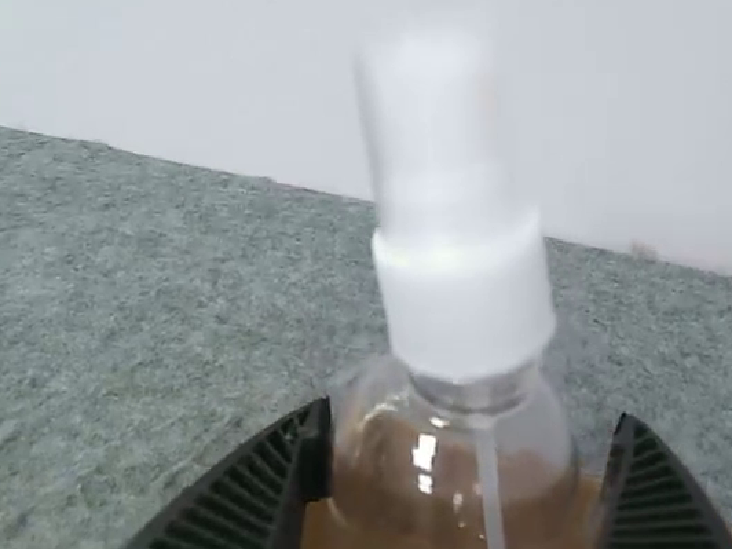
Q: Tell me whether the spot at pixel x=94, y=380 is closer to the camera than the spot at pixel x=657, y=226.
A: yes
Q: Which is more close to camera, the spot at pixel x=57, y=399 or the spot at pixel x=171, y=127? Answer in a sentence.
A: Of the spot at pixel x=57, y=399 and the spot at pixel x=171, y=127, the shallower in depth is the spot at pixel x=57, y=399.
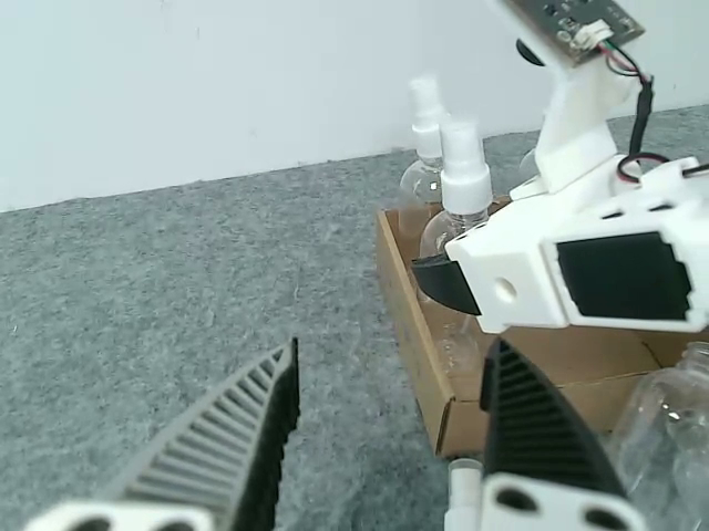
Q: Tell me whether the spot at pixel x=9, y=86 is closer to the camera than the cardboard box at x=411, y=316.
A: no
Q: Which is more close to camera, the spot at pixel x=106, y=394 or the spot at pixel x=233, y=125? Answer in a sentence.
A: Of the spot at pixel x=106, y=394 and the spot at pixel x=233, y=125, the shallower in depth is the spot at pixel x=106, y=394.
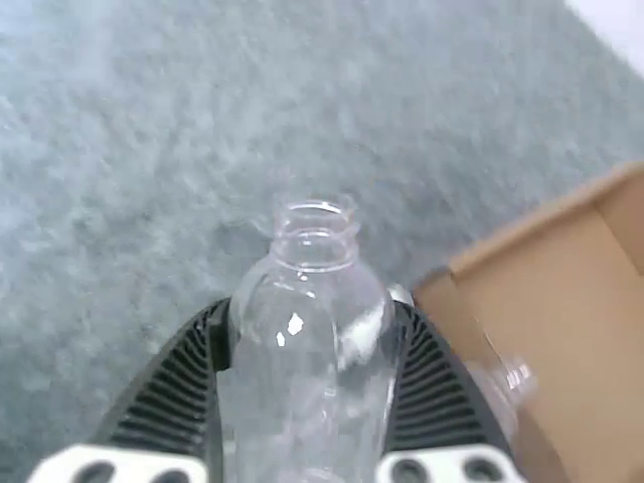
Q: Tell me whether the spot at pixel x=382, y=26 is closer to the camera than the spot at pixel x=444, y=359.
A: no
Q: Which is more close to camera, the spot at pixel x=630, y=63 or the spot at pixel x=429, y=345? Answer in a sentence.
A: Of the spot at pixel x=630, y=63 and the spot at pixel x=429, y=345, the shallower in depth is the spot at pixel x=429, y=345.
